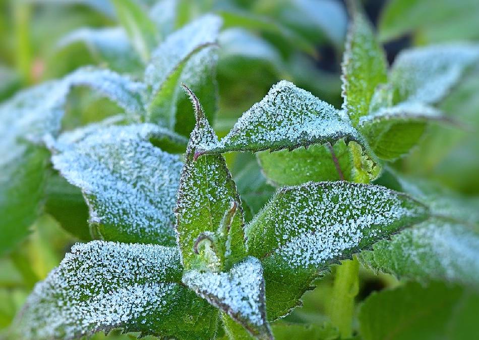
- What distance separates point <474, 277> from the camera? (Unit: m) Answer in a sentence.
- Point <474, 277> has a depth from the camera of 0.230m.
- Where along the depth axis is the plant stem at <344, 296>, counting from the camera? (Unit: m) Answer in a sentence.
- The plant stem at <344, 296> appears at a camera distance of 0.234m.
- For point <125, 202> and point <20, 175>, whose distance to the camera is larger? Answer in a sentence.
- Of point <125, 202> and point <20, 175>, the camera is farther from point <20, 175>.
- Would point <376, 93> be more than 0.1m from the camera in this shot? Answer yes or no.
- Yes
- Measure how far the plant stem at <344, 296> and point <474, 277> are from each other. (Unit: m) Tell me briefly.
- Straight-line distance, the plant stem at <344, 296> to point <474, 277>: 0.038m.
